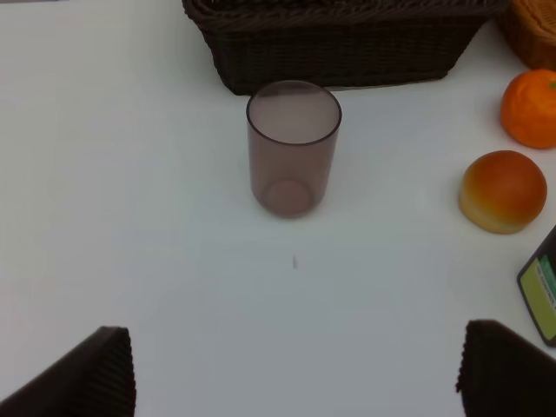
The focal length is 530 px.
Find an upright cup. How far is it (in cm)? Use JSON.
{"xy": [293, 147], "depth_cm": 35.2}
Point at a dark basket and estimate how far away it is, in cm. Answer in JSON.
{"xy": [340, 43], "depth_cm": 47.8}
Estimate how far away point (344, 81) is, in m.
0.525
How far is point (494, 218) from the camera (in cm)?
41.7
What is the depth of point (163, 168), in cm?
46.2
